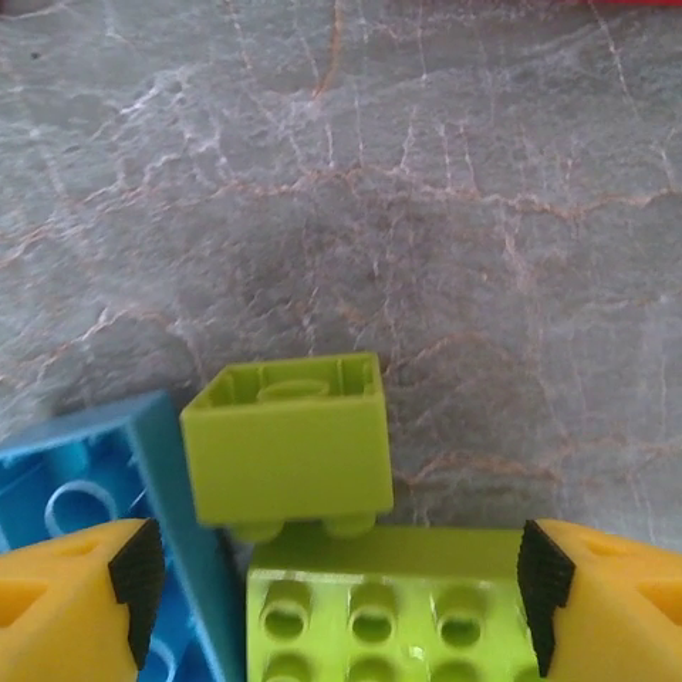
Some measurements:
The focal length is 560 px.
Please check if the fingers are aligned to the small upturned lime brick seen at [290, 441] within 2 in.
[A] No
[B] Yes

[B] Yes

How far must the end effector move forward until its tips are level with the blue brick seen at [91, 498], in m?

0.011 m.

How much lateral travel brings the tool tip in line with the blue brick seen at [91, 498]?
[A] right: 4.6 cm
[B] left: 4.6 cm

[B] left: 4.6 cm

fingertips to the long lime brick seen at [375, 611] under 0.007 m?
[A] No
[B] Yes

[A] No

